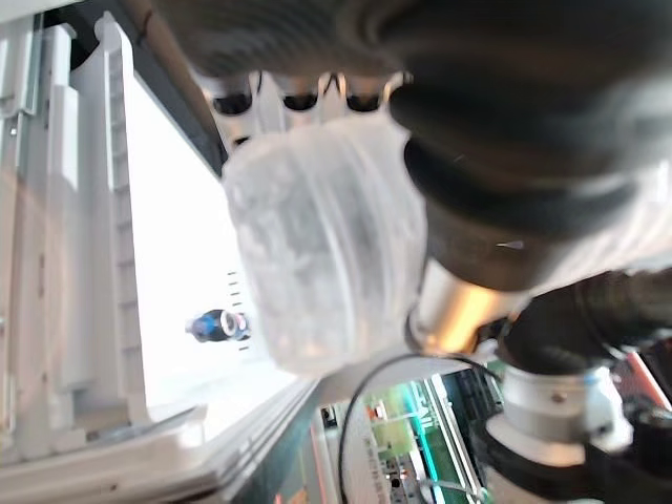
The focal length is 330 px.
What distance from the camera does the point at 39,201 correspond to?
0.837ft

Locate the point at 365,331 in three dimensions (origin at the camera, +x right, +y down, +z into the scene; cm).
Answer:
(0.9, 2.5, 13.6)

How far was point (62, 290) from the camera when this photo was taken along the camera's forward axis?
22.0 centimetres

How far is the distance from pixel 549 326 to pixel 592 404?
5.8 centimetres

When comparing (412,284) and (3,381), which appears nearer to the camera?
(412,284)

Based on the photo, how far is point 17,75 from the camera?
0.969ft

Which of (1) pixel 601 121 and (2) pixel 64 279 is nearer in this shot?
(1) pixel 601 121

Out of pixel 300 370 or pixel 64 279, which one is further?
pixel 64 279

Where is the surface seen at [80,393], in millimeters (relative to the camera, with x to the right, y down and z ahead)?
(-164, 77, 206)

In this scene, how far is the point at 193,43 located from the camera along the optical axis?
0.08 m

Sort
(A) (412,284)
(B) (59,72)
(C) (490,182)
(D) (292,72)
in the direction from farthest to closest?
(B) (59,72) > (A) (412,284) > (D) (292,72) > (C) (490,182)

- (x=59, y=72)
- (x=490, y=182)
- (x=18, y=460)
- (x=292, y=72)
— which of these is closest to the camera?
(x=490, y=182)

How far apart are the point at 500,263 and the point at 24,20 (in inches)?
18.73

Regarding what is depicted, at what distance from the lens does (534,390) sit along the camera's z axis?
20.6 cm

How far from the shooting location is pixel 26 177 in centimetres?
26.6

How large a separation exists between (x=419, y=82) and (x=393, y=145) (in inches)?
2.41

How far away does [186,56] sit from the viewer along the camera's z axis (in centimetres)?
8.2

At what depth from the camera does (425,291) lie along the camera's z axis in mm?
121

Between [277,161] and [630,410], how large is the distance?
0.915ft

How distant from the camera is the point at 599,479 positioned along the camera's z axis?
0.20 meters

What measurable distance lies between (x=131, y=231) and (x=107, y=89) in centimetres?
15.3

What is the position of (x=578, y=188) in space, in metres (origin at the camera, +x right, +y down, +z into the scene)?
(0.043, -0.015, 0.060)

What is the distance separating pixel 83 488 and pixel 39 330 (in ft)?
0.39
